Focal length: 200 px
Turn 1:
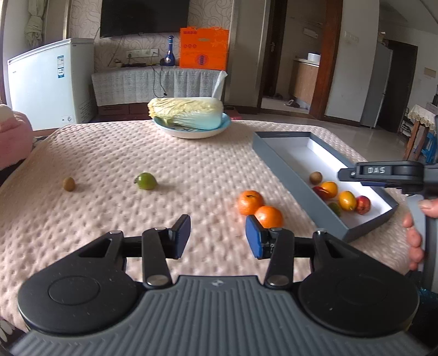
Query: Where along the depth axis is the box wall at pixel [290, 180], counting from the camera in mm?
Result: 330 millimetres
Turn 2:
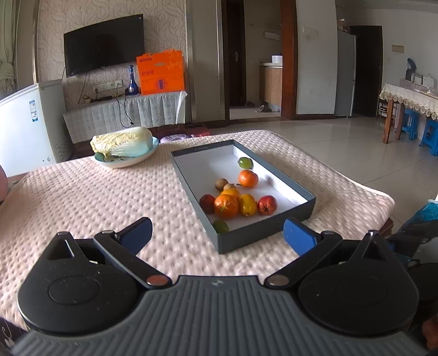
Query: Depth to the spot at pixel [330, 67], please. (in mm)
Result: 2405 millimetres
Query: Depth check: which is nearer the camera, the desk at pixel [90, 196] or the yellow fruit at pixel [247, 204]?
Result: The yellow fruit
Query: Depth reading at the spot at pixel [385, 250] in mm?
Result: 63 millimetres
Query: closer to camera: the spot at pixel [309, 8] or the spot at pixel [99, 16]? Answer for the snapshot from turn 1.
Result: The spot at pixel [99, 16]
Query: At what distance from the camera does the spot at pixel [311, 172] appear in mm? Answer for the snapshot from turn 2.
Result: 453 millimetres
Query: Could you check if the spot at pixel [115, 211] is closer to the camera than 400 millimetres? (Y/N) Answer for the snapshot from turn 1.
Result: Y
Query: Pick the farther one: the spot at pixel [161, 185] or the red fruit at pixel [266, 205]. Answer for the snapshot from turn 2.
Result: The spot at pixel [161, 185]
